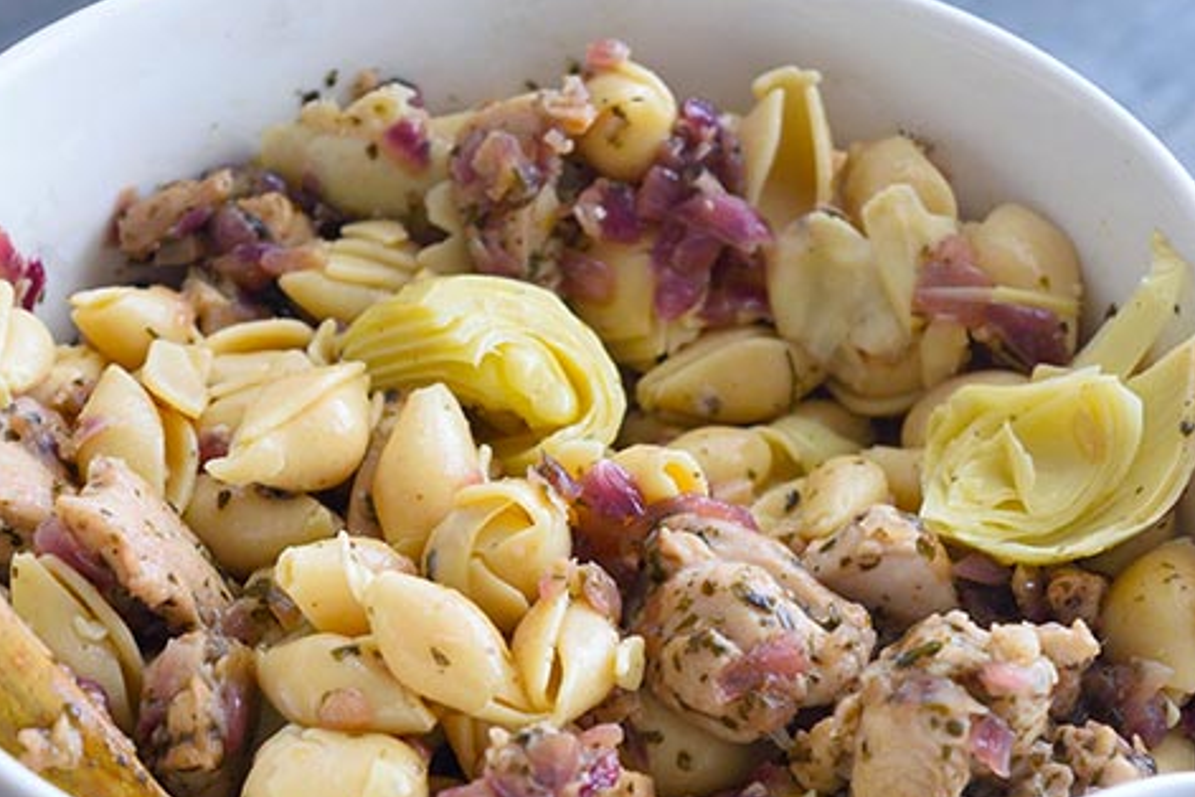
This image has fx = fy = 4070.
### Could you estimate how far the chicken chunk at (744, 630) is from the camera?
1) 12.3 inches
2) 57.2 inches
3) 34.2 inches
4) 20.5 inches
4

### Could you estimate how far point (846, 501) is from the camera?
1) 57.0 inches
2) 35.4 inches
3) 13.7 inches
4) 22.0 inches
4

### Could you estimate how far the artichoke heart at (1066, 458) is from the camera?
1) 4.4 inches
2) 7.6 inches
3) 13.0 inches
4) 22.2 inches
4

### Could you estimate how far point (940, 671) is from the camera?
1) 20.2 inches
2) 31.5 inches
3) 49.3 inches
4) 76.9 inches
1

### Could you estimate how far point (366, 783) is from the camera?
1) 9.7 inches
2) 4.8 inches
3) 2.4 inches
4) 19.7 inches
4

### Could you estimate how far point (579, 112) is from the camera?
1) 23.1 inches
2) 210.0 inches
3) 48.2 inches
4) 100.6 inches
1

